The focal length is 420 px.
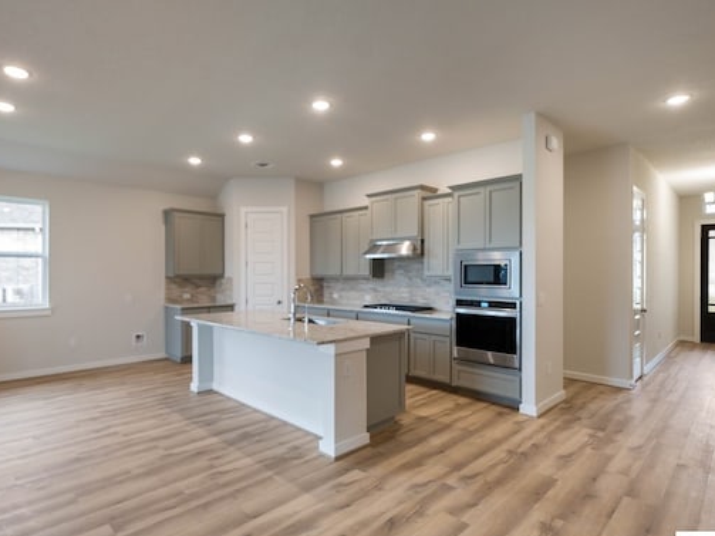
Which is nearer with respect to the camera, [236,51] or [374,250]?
[236,51]

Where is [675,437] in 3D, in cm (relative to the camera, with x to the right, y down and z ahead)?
(262, 140, 351)

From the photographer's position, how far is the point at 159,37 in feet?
8.58

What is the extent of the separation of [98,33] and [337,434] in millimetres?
3097

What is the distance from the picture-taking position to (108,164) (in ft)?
18.5

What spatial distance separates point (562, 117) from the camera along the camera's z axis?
4024 mm

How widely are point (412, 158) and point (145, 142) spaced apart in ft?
10.8

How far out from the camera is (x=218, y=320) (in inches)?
164

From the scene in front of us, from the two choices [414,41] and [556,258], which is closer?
[414,41]

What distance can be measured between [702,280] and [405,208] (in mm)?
6650

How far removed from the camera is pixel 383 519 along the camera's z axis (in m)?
2.32

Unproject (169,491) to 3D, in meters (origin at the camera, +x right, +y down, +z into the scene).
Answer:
(-1.18, 1.40, 2.59)

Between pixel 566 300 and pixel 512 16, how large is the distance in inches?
151

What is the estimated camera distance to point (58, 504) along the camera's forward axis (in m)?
2.43

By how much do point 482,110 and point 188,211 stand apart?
468cm

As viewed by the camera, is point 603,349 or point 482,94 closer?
point 482,94

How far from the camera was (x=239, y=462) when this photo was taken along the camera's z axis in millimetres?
2984

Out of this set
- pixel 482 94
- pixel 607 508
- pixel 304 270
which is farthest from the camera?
pixel 304 270

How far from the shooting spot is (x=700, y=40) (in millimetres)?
2709

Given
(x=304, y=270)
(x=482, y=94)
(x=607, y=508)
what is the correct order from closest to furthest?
(x=607, y=508) → (x=482, y=94) → (x=304, y=270)

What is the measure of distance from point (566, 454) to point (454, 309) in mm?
1826

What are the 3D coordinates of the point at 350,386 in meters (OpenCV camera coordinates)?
(-0.06, 0.91, 3.23)

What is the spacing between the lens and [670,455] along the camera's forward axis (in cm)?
316
